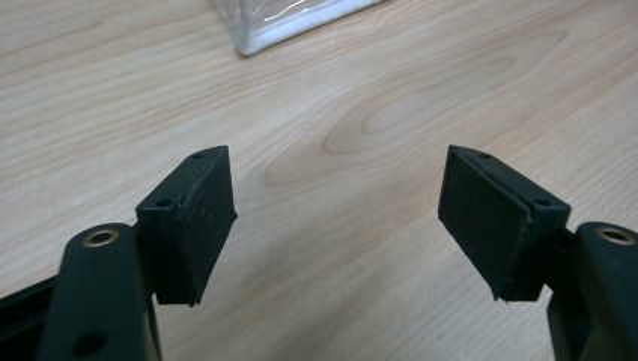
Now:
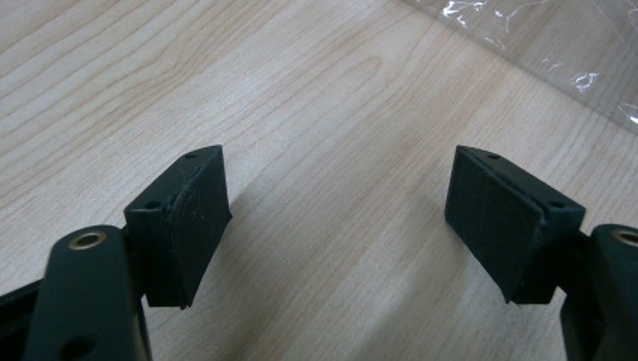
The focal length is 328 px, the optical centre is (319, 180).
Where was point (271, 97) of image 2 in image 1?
[436, 64]
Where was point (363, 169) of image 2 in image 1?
[495, 122]
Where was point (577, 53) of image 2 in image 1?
out of view
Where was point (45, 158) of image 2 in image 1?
[287, 62]
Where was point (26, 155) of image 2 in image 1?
[275, 57]
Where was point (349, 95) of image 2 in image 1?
[489, 76]
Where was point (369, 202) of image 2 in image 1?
[497, 142]
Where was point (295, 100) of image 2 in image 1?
[452, 70]
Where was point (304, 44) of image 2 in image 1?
[460, 37]
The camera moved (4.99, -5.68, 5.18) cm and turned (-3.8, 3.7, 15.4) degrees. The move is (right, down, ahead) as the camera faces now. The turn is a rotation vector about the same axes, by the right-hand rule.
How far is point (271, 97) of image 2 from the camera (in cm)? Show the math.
Match in image 1: (436, 64)
Lens distortion: small
Without the rotation = (436, 64) rotated by (3.8, -3.7, -15.4) degrees = (378, 17)
Disparity in x = 378 − 271 = 107 px
Pixels from centre = 378 − 319 = 59 px
Depth = (focal length × move right − pixels from centre × move ahead) ÷ disparity = (328 × 4.99 − 59 × 5.18) ÷ 107 = (1636.72 − 305.62) ÷ 107 = 1331.1 ÷ 107 = 12.4 cm
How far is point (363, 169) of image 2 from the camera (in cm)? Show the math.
Match in image 1: (495, 122)
Lens distortion: small
Without the rotation = (495, 122) rotated by (3.8, -3.7, -15.4) degrees = (448, 60)
Disparity in y = 60 − 169 = -109 px
Pixels from centre = 60 − 180 = -120 px
Depth = (focal length × move down − pixels from centre × move ahead) ÷ disparity = (328 × (-5.68) − (-120) × 5.18) ÷ (-109) = (-1863.04 − (-621.6)) ÷ (-109) = -1241.44 ÷ (-109) = 11.4 cm
